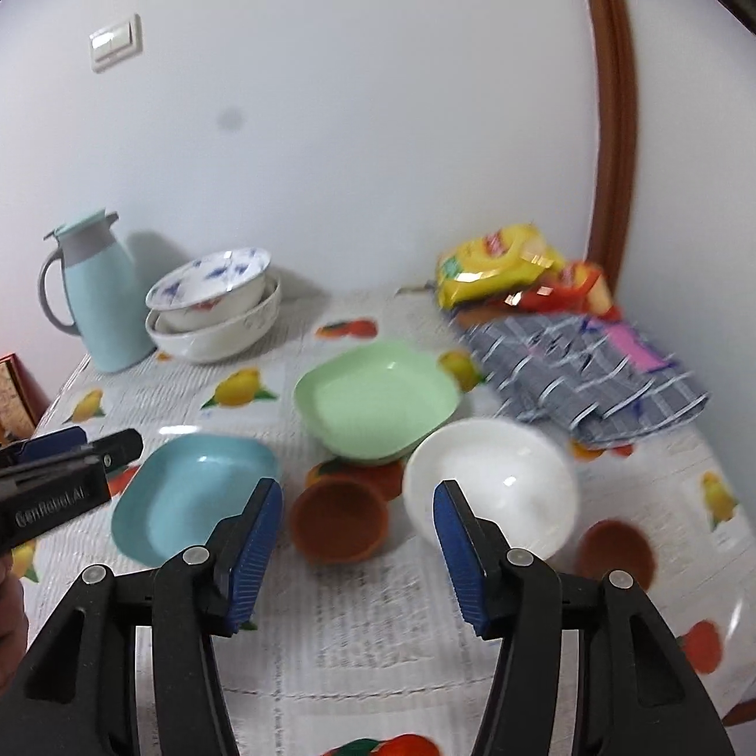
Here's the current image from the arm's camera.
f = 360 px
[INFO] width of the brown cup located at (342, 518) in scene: 7 cm.
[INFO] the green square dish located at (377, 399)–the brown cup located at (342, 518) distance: 15 cm.
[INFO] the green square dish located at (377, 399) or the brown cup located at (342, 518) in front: The brown cup.
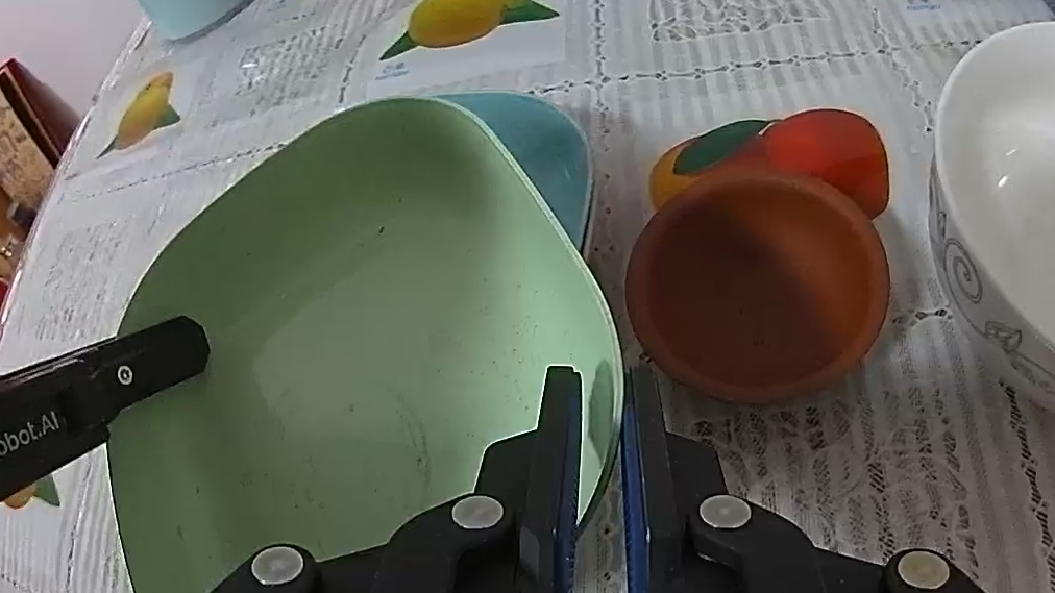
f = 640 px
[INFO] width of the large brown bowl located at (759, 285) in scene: 7 cm.
